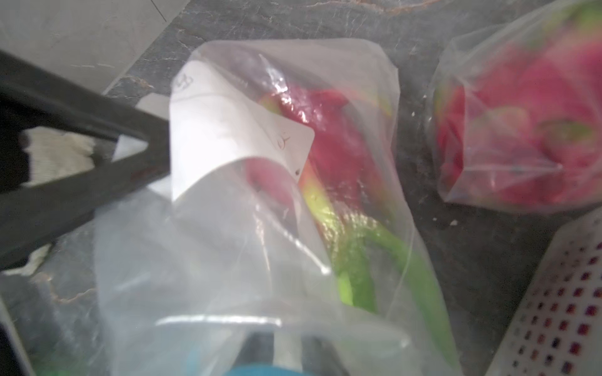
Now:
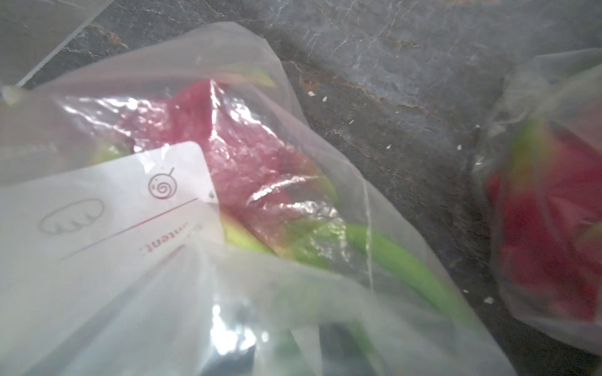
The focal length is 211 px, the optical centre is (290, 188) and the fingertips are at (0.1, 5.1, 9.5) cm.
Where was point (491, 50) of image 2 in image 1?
[426, 41]
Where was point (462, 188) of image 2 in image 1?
[419, 143]
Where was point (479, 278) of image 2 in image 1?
[443, 206]
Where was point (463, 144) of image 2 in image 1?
[416, 111]
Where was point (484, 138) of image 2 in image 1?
[428, 103]
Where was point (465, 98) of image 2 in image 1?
[412, 78]
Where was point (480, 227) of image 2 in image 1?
[434, 167]
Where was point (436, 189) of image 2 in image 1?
[400, 147]
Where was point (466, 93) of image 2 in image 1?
[412, 74]
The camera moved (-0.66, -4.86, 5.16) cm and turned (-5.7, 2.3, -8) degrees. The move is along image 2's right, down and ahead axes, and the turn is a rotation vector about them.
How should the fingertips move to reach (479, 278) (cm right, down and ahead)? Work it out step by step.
In image 1: (443, 206)
Lens distortion: small
Without the rotation = (443, 206) rotated by (5.7, -2.3, 8) degrees = (427, 205)
Disparity in y = 205 - 278 = -73 px
Pixels from centre = 205 - 188 = 17 px
Depth = (focal length · move down - pixels from centre · move ahead) / disparity = (211 · (-4.86) - 17 · 5.16) / (-73) = (-1025.46 - 87.72) / (-73) = -1113.18 / (-73) = 15.2 cm
Right of the camera ≈ 13.7 cm
Down from the camera ≈ 6.1 cm
From the fingertips = (right, down, depth) - fingertips = (13.7, 6.1, 15.2) - (0.1, 5.1, 9.5) = (13.6, 1.0, 5.7) cm
Between the fingers? no
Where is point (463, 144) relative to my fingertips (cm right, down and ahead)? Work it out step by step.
In image 1: (416, 111)
Lens distortion: small
Without the rotation = (416, 111) rotated by (5.7, -2.3, 8) degrees = (420, 107)
Disparity in x = 420 - 463 = -43 px
Pixels from centre = 420 - 290 = 130 px
Depth = (focal length · move right - pixels from centre · move ahead) / disparity = (211 · (-0.66) - 130 · 5.16) / (-43) = (-139.26 - 670.8) / (-43) = -810.06 / (-43) = 18.8 cm
Right of the camera ≈ 15.5 cm
Down from the camera ≈ -3.6 cm
From the fingertips = (right, down, depth) - fingertips = (15.5, -3.6, 18.8) - (0.1, 5.1, 9.5) = (15.4, -8.7, 9.3) cm
Between the fingers? no
